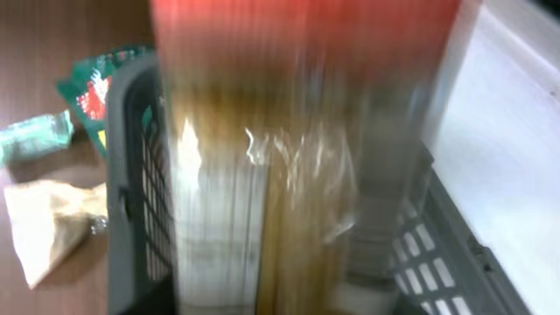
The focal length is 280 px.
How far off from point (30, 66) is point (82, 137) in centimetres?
22.1

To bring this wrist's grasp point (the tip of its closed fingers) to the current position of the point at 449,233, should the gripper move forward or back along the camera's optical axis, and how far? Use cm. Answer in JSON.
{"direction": "forward", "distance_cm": 17.4}

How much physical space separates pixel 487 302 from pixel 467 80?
23.5 cm

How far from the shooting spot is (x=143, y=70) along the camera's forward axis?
0.900 feet

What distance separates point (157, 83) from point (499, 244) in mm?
426

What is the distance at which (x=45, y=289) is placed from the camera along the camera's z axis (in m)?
0.389

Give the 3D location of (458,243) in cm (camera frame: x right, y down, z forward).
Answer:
(16.7, 8.0, 26.0)

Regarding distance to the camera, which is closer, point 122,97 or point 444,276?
point 122,97

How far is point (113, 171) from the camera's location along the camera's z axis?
21.3 cm

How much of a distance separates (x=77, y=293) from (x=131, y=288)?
0.305m

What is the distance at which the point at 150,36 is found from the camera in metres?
0.715

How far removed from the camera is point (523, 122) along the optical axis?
28.8 centimetres

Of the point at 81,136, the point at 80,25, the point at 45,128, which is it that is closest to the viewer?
the point at 45,128

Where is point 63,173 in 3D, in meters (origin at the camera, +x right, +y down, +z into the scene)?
(-0.364, 0.029, 0.478)

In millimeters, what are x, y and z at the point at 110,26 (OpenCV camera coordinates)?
(-415, -323, 700)

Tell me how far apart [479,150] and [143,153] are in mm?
369

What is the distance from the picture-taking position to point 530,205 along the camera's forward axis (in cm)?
29.6

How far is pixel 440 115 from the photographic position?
14.39 inches

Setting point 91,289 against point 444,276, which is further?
point 91,289

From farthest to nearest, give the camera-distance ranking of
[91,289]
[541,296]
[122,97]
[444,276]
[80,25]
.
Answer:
[80,25], [91,289], [541,296], [444,276], [122,97]

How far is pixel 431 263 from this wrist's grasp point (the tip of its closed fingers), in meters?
0.261

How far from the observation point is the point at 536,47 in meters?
0.285

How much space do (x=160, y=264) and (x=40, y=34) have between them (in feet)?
2.268

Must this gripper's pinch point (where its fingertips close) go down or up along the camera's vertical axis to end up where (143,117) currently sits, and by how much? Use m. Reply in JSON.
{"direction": "up", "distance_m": 0.074}

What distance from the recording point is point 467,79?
1.077 ft

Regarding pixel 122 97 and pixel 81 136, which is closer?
pixel 122 97

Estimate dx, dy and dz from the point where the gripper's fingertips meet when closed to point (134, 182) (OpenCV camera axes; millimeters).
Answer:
(-112, -14, 128)
